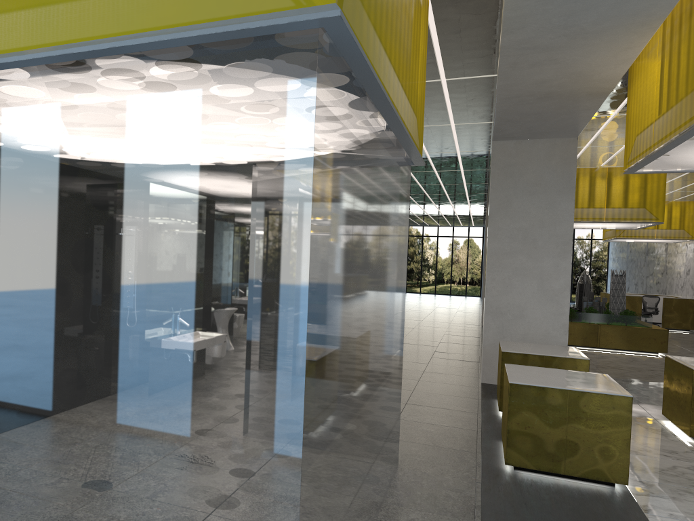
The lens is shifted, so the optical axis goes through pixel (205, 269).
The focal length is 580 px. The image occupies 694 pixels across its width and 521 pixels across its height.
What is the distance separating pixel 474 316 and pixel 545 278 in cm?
1874

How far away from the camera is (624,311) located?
20495mm

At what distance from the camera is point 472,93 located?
11.1 m

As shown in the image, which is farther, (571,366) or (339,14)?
(571,366)

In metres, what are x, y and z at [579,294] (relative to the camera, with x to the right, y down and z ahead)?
(14.27, 0.95, 22.12)

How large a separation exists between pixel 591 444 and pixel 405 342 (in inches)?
483

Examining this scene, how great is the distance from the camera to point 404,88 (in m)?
5.59

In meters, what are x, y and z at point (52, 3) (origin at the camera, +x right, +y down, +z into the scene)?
(-1.01, -1.76, 3.84)

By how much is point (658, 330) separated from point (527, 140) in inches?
407

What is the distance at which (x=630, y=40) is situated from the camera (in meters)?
6.92

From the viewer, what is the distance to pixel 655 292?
106 ft

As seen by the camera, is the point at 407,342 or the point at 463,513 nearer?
the point at 463,513

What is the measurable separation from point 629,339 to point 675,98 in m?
14.9

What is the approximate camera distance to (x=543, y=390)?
7121mm

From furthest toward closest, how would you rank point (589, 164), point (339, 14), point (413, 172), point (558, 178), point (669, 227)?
point (669, 227) > point (413, 172) > point (589, 164) > point (558, 178) > point (339, 14)

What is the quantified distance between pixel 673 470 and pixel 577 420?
199 cm

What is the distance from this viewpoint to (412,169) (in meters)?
20.4

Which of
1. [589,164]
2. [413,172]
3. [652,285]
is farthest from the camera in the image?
[652,285]

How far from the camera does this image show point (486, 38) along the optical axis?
27.5 ft

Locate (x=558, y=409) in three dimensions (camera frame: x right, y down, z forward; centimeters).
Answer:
(429, 171, 706)

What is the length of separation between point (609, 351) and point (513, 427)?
14.8 meters

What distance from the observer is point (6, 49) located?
4016 mm

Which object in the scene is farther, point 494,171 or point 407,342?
point 407,342
